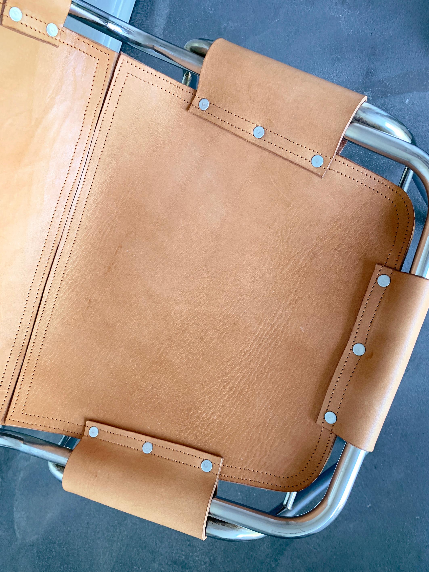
* **real length of the leather flap at pixel [275, 105]:** 160 mm.
